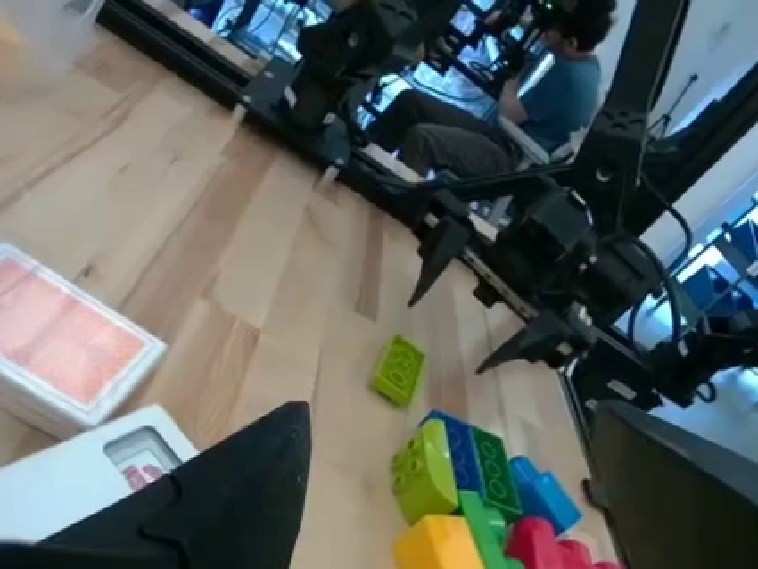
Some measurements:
| TCP correction for the white pack near (68, 473) (centimeters; use signs: + is right and down) | [-14.0, +7.2] |
| the red-backed pack near (22, 339) left-right relation to gripper | left |
| the red-backed pack near (22, 339) distance to camera (centimeters) | 24.6 |
